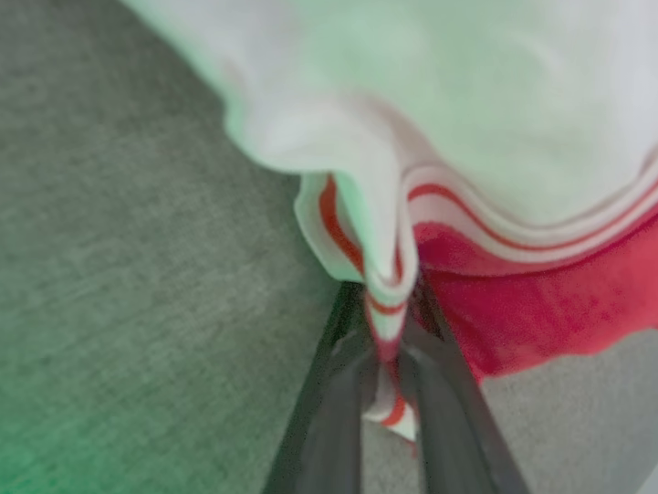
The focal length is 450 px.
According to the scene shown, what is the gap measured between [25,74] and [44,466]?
0.061m

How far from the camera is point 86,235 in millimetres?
75

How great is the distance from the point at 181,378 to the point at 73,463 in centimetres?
2.0

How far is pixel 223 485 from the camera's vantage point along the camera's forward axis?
91mm

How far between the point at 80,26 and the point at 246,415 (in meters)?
0.071

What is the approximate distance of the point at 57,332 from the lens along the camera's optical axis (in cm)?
7.6

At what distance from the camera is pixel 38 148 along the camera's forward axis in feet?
0.232

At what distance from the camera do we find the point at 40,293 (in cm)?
7.5

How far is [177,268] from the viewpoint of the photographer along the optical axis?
0.080 meters

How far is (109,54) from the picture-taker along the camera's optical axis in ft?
0.232

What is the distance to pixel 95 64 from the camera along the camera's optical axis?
0.232ft

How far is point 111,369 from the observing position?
0.263ft

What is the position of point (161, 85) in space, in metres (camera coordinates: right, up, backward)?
(-0.027, 0.026, -0.074)

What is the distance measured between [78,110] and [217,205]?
2.5cm

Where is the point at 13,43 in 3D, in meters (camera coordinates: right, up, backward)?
(-0.045, 0.029, -0.067)

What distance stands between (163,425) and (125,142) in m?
0.049

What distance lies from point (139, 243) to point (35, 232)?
0.56 inches

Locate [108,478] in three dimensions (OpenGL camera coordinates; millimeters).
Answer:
(-37, -39, -84)
